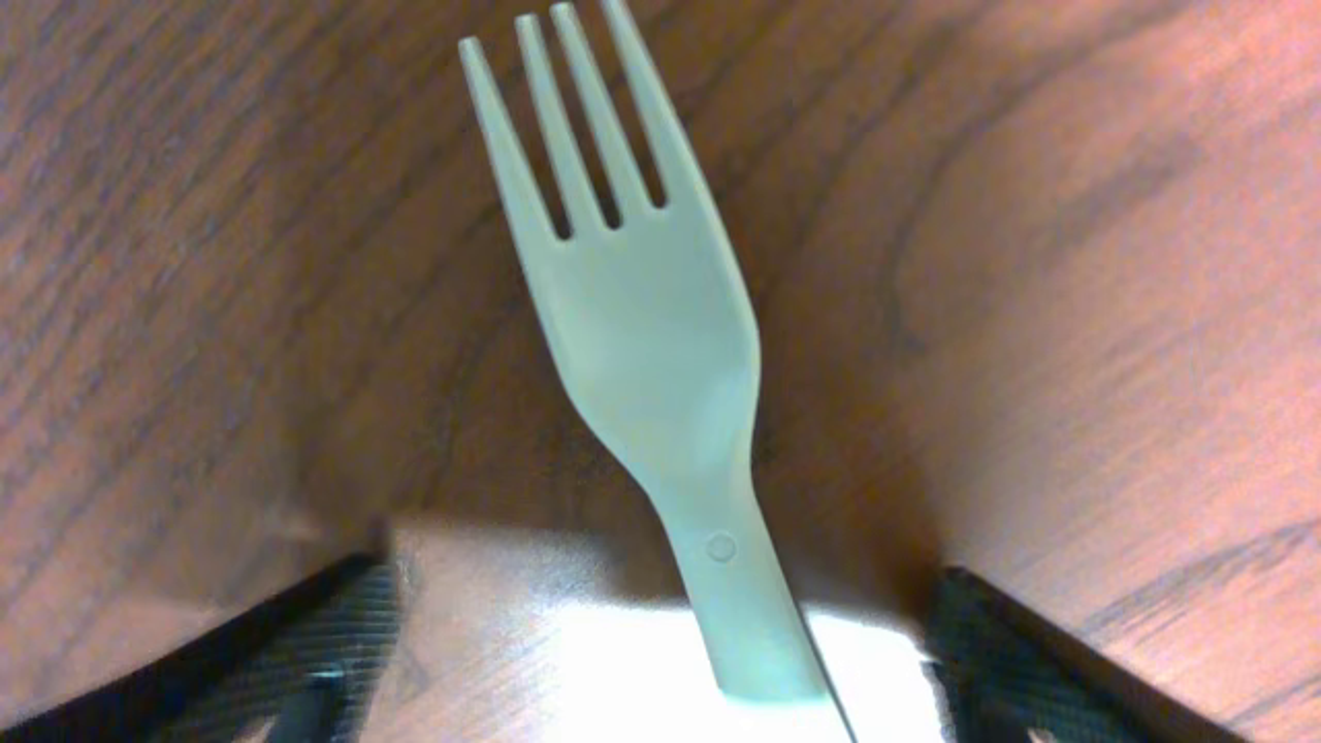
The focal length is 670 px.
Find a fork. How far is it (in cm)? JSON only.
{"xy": [634, 285], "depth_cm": 8.6}
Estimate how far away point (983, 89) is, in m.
0.083
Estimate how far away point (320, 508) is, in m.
0.097
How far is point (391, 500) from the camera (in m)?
0.097
